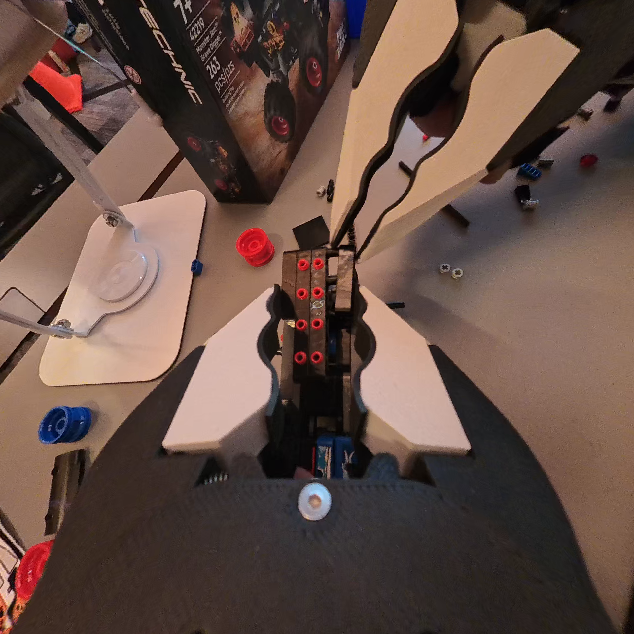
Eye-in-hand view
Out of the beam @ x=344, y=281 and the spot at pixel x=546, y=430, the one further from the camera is the spot at pixel x=546, y=430.
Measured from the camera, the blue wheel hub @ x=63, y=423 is 23.4 centimeters away.
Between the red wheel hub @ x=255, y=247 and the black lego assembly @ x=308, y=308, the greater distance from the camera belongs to the red wheel hub.
